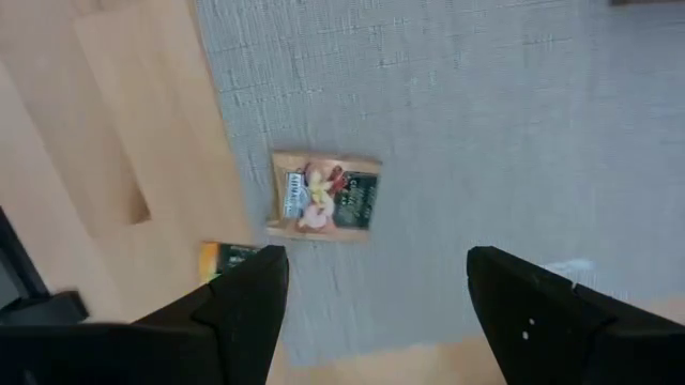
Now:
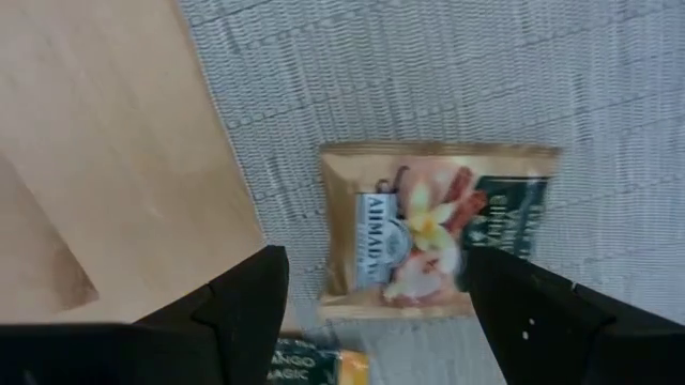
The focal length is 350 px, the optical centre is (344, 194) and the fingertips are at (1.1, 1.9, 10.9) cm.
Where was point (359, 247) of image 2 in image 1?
[286, 197]
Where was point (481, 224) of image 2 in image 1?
[345, 193]
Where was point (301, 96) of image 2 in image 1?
[265, 127]
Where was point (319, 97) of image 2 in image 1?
[273, 128]
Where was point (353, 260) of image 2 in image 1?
[283, 203]
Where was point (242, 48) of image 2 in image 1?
[240, 104]
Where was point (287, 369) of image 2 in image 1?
[237, 256]
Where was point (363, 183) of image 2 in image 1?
[290, 168]
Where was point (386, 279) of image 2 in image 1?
[298, 215]
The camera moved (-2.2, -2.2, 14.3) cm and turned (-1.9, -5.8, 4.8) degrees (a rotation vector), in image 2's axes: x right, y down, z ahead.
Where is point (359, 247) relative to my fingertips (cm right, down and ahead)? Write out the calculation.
Same point in image 1: (286, 197)
Lens distortion: small
With the camera's turn undone = (286, 197) rotated by (1.9, 5.8, -4.8) degrees = (322, 189)
Shift in y = 189 - 247 = -58 px
Pixels from centre = 189 - 194 = -5 px
Depth = (focal length · move down - pixels from centre · move ahead) / shift = (350 · (-2.2) - (-5) · 14.3) / (-58) = (-770 - (-71.5)) / (-58) = -698.5 / (-58) = 12.0 cm
Right of the camera = (x - centre x) · depth / focal length = (359 - 344) · 12.0 / 350 = 0.5 cm
Down from the camera = (y - centre y) · depth / focal length = (247 - 194) · 12.0 / 350 = 1.8 cm
From the fingertips = (right, down, depth) - fingertips = (0.5, 1.8, 12.0) - (1.1, 1.9, 10.9) = (-0.6, -0.1, 1.1) cm
Between the fingers? maybe
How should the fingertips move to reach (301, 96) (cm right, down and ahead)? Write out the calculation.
Same point in image 1: (265, 127)
Lens distortion: small, but the point shifts too little to triangulate reliably
Depth ≈ 11.4 cm
Right of the camera = (x - centre x) · depth / focal length = (301 - 344) · 11.4 / 350 = -1.4 cm
Down from the camera = (y - centre y) · depth / focal length = (96 - 194) · 11.4 / 350 = -3.2 cm
From the fingertips = (right, down, depth) - fingertips = (-1.4, -3.2, 11.4) - (1.1, 1.9, 10.9) = (-2.5, -5.1, 0.5) cm
Between the fingers? no
